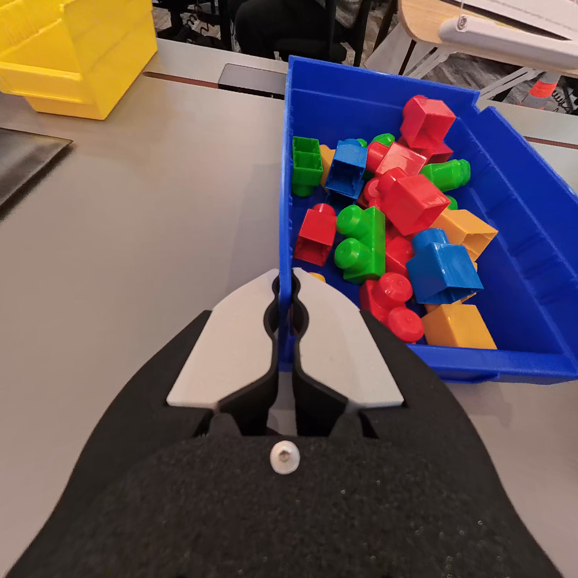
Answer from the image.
Prompt: How far does the spot at (214, 382) lie from the point of view of this shot in cm? Tell me briefly.
Response: Its depth is about 6.8 centimetres.

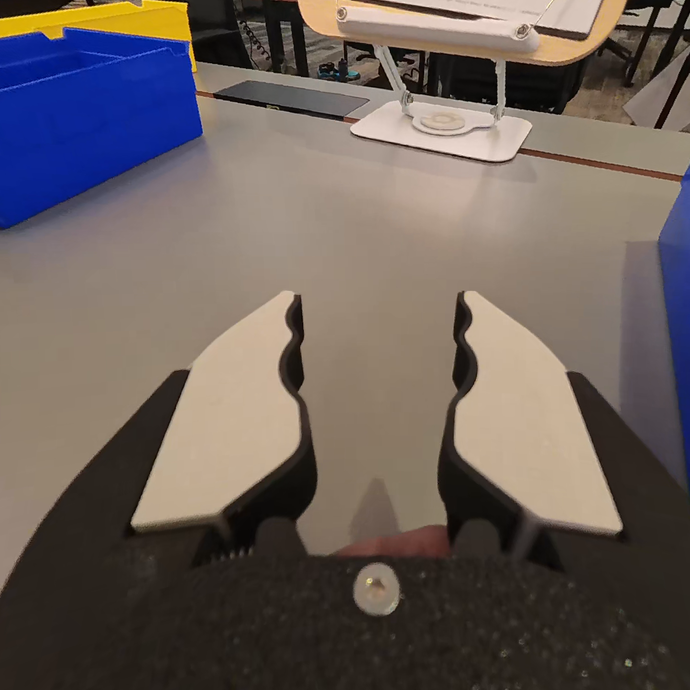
Prompt: How far does the spot at (137, 60) lie from the point of view of this shot in cm? Tell me briefly.
Response: Its depth is about 41.1 centimetres.

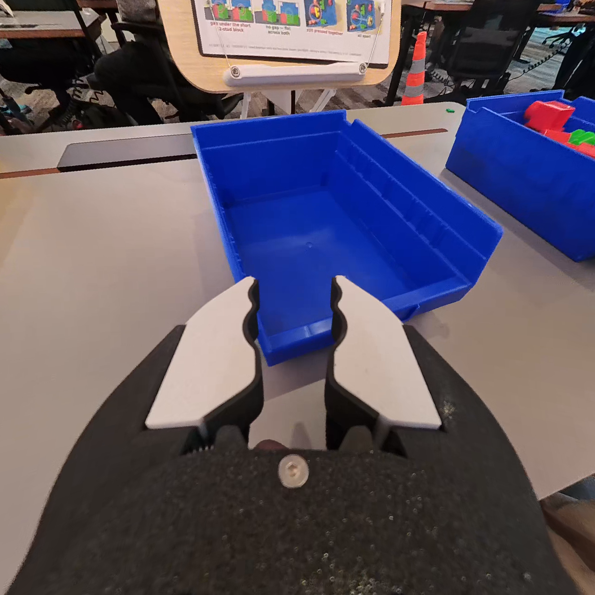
Prompt: How far does the spot at (525, 346) lie from the point of view of this shot in cm? Tell me briefly.
Response: Its depth is about 25.2 centimetres.

